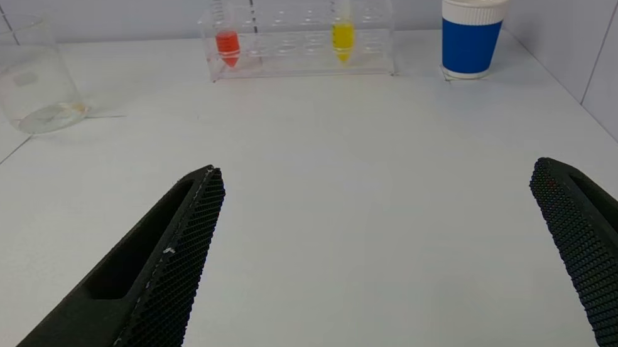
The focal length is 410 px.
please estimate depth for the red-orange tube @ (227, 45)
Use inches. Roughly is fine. 21 in
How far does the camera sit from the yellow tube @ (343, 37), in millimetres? 502 mm
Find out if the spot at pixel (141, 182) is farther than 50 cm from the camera no
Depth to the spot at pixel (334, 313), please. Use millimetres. 246 mm
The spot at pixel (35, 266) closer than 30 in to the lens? yes
